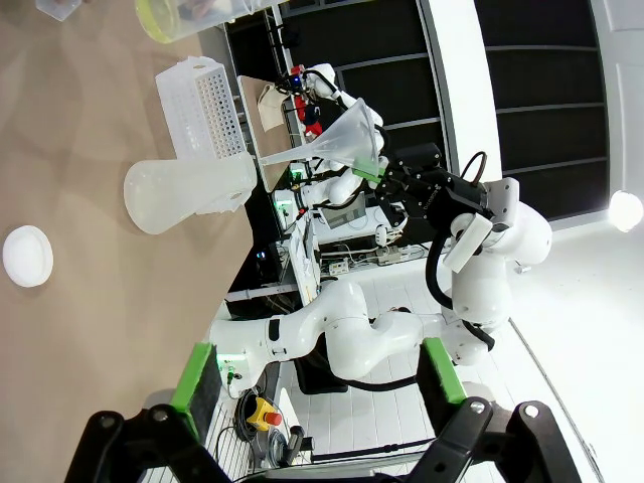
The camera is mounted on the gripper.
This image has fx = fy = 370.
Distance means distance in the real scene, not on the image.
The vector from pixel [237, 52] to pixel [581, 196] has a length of 5.40 m.
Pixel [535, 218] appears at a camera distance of 0.49 m.
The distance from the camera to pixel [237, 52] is 4.16 m.
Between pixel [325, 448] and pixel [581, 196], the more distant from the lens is pixel [581, 196].
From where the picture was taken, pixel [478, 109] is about 4.01 m away.
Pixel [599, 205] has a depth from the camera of 4.68 m.
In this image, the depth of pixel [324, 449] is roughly 2.59 m.
